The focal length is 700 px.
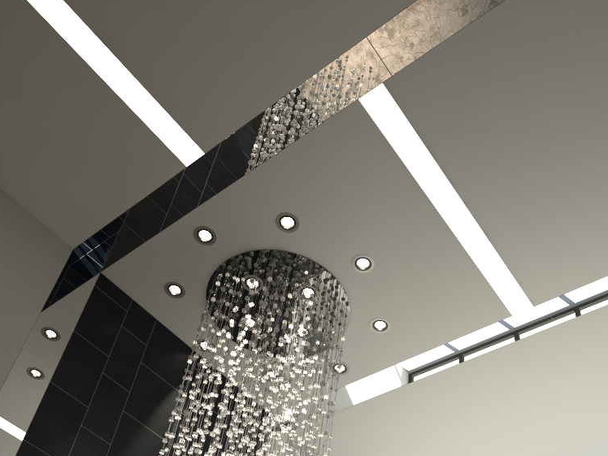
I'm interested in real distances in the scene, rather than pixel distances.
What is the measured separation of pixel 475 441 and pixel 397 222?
2943 millimetres

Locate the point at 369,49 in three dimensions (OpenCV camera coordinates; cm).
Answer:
(43, -110, 493)

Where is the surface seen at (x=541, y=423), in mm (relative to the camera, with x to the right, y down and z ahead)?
(2440, 1936, 6861)

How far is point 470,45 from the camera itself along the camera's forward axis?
4823 millimetres

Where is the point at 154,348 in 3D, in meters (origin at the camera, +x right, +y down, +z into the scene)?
(-1.37, 1.08, 6.45)

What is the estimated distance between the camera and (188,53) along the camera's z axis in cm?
512

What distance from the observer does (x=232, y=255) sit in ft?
20.0

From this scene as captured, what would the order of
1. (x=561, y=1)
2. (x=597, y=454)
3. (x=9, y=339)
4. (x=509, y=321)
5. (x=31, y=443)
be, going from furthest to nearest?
(x=597, y=454), (x=509, y=321), (x=9, y=339), (x=31, y=443), (x=561, y=1)

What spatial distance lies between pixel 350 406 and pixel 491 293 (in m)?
2.01

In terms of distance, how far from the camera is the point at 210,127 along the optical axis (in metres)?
5.41

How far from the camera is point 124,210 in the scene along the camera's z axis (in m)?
5.96

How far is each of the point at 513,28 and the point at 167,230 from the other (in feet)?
9.81

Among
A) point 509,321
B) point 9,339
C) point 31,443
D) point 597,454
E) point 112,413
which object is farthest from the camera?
point 597,454

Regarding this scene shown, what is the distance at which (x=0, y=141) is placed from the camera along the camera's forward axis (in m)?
5.73

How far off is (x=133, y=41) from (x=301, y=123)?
3.95 ft

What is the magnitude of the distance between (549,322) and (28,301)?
4.32 m

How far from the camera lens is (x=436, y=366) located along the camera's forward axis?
21.6 ft

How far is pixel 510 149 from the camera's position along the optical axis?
5.19m

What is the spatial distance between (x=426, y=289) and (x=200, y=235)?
195 cm

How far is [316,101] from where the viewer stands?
17.0ft

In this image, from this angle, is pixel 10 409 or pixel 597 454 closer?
pixel 10 409

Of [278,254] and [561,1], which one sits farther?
[278,254]

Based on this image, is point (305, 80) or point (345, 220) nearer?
point (305, 80)
